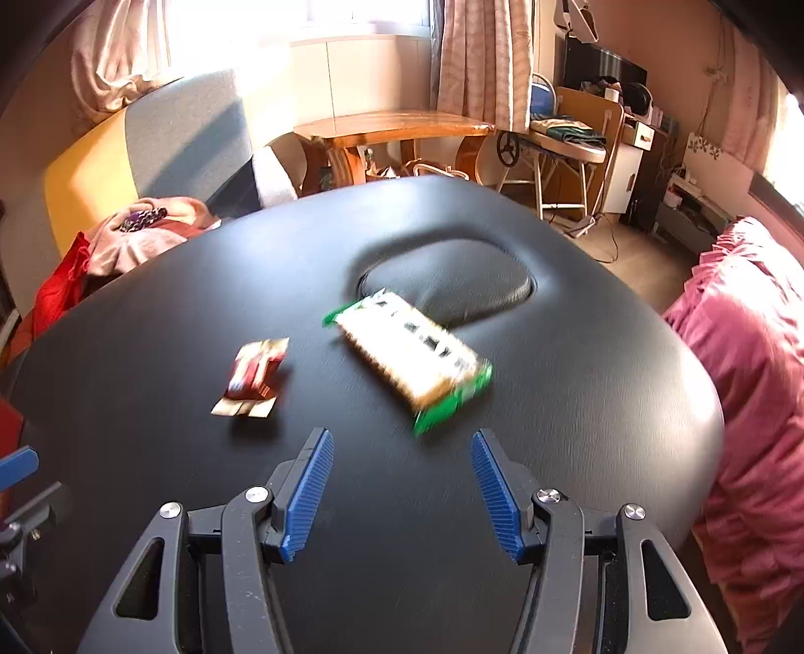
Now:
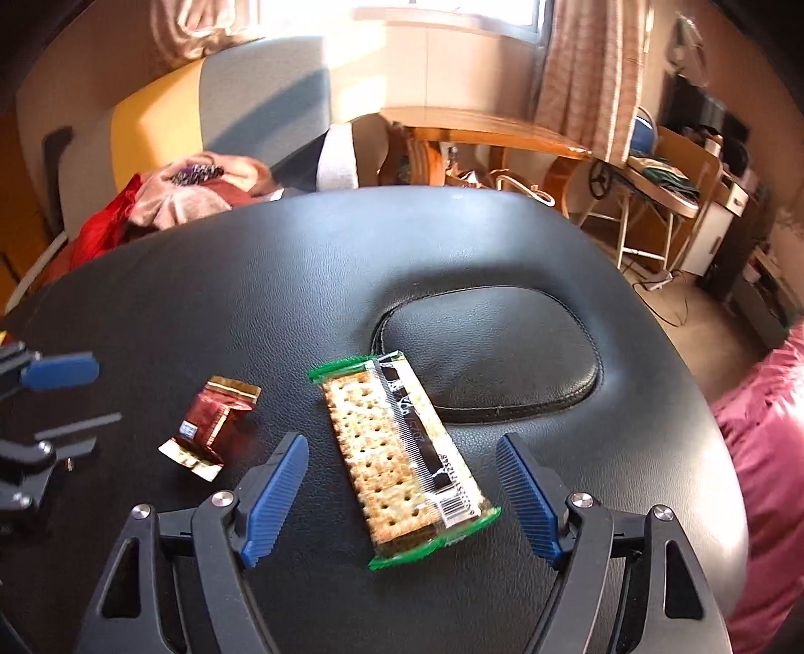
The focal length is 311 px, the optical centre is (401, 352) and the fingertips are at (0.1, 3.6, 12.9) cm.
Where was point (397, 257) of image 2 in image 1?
[356, 239]
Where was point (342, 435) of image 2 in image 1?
[363, 348]
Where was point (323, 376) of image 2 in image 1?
[333, 319]
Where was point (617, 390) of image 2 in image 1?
[551, 290]
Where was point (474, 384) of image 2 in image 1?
[443, 302]
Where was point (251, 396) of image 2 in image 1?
[282, 348]
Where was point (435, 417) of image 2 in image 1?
[426, 320]
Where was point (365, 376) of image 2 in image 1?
[364, 310]
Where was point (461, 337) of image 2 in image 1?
[424, 277]
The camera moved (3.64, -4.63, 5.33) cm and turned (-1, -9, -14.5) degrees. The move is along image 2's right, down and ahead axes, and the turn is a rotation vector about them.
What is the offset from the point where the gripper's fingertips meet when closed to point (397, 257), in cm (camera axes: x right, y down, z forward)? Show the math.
Same point in image 1: (356, 239)
Lens distortion: small
With the camera's turn undone = (356, 239) rotated by (1, 9, 14.5) degrees = (435, 232)
Disparity in x = 435 - 397 = 38 px
Pixels from centre = 435 - 401 = 34 px
Depth = (focal length × move right - pixels from centre × move ahead) / disparity = (311 × 3.64 - 34 × 5.33) / 38 = (1132.04 - 181.22) / 38 = 950.82 / 38 = 25.0 cm
Right of the camera ≈ -0.3 cm
Down from the camera ≈ -7.9 cm
Offset = (right, down, depth) - fingertips = (-0.3, -7.9, 25.0) - (0.1, 3.6, 12.9) = (-0.4, -11.5, 12.1) cm
Between the fingers? no
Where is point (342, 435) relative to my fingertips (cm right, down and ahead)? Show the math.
Same point in image 1: (363, 348)
Lens distortion: small
With the camera's turn undone = (363, 348) rotated by (1, 9, 14.5) degrees = (414, 339)
Disparity in y = 339 - 435 = -96 px
Pixels from centre = 339 - 352 = -13 px
Depth = (focal length × move down - pixels from centre × move ahead) / disparity = (311 × (-4.63) - (-13) × 5.33) / (-96) = (-1439.93 - (-69.29)) / (-96) = -1370.64 / (-96) = 14.3 cm
Right of the camera = (x - centre x) × depth / focal length = (342 - 401) × 14.3 / 311 = -2.7 cm
Down from the camera = (y - centre y) × depth / focal length = (435 - 352) × 14.3 / 311 = 3.8 cm
Offset = (right, down, depth) - fingertips = (-2.7, 3.8, 14.3) - (0.1, 3.6, 12.9) = (-2.8, 0.2, 1.4) cm
Between the fingers? maybe
